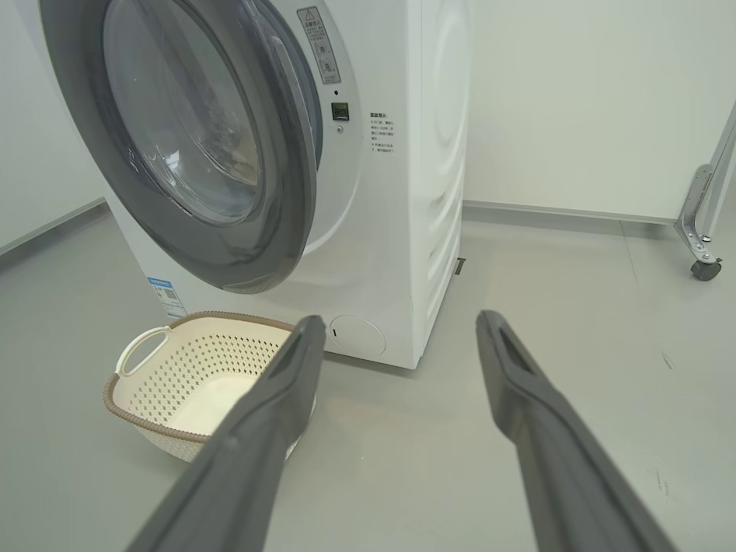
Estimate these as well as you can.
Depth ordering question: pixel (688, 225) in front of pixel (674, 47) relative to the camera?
No
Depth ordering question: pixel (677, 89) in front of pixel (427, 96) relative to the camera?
No
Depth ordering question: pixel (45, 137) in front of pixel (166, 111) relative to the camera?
No
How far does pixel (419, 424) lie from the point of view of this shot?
25.5 in
